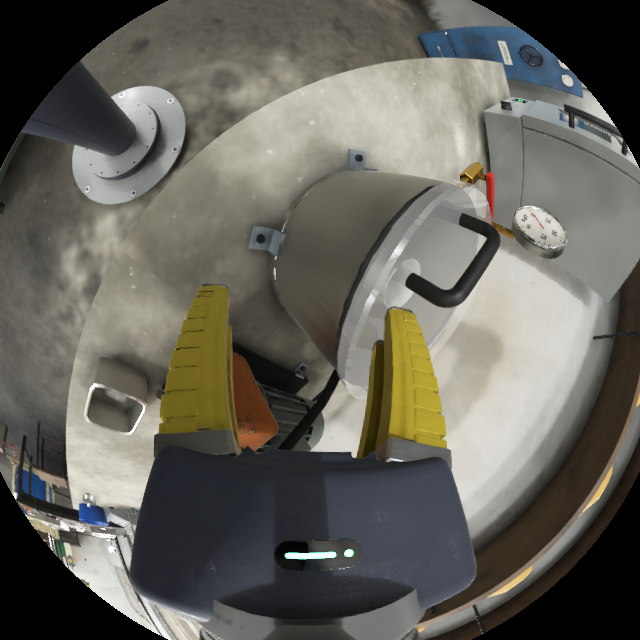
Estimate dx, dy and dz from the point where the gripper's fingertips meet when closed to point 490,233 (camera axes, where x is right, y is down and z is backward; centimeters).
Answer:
(13.8, -6.7, 3.1)

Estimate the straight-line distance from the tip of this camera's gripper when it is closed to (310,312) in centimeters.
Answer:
5.4

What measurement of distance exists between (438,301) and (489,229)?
0.262 ft

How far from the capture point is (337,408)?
2.169ft

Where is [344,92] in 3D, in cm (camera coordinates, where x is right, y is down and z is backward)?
(3.2, -29.5, -16.1)

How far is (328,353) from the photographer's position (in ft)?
0.658

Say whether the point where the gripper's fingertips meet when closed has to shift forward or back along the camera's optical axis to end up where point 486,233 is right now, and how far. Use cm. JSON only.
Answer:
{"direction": "back", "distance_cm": 2.6}

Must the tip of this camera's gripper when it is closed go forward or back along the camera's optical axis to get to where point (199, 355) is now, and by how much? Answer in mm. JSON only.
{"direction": "back", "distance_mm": 72}

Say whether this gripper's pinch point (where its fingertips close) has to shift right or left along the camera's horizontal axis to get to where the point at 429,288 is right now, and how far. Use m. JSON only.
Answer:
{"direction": "right", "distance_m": 0.080}

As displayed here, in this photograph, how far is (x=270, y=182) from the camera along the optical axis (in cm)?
20.3

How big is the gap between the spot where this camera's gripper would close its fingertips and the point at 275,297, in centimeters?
16.6

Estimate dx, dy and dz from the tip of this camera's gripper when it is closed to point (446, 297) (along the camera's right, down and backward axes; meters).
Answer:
(0.088, -0.016, 0.031)

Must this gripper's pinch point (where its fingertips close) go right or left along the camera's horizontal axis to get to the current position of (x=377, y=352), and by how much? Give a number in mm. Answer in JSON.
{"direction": "right", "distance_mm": 50}

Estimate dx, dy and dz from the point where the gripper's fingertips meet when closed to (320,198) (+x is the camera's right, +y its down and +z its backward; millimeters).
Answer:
(10, -127, -48)

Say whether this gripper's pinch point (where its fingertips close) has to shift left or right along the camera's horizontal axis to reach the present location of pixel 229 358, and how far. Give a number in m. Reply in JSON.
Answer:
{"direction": "left", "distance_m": 0.044}

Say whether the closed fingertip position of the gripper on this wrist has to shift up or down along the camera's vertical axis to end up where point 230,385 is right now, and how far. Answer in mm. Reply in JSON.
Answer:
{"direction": "down", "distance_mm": 32}

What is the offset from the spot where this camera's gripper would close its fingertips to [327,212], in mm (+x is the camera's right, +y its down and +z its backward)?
(16, -100, -31)

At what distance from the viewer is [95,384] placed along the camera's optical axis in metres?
0.146
